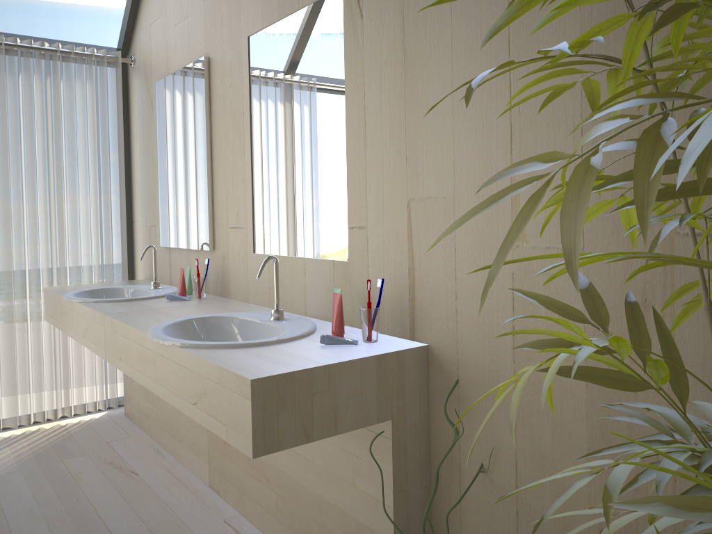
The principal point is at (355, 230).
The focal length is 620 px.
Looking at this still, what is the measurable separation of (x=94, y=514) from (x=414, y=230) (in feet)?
5.67

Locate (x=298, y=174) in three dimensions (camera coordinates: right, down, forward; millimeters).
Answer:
(-203, -198, 2181)

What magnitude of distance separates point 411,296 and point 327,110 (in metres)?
0.70

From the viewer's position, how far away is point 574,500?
131cm

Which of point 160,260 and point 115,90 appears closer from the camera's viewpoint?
point 160,260

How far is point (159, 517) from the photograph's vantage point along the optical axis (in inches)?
91.6

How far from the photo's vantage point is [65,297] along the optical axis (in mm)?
2755

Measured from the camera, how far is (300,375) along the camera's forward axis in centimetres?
142

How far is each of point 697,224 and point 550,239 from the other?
78 centimetres

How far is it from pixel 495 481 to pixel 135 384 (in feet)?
7.98

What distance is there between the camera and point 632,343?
2.00ft

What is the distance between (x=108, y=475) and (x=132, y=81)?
7.18ft

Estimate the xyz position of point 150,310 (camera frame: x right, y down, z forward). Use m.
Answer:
(-0.80, 0.31, 2.38)

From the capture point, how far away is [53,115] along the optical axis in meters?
3.42

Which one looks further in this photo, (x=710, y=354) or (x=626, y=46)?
(x=710, y=354)

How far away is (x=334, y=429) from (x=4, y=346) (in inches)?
100

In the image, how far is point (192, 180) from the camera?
9.51ft

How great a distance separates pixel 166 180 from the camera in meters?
3.18

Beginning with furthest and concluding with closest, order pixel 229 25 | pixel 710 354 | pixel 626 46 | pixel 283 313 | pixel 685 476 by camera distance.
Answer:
1. pixel 229 25
2. pixel 283 313
3. pixel 710 354
4. pixel 626 46
5. pixel 685 476

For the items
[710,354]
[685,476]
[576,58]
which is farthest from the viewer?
[576,58]

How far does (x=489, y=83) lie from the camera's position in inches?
57.6

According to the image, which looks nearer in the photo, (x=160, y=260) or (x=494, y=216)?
(x=494, y=216)

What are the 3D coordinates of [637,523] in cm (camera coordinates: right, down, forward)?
(55, 57, 120)
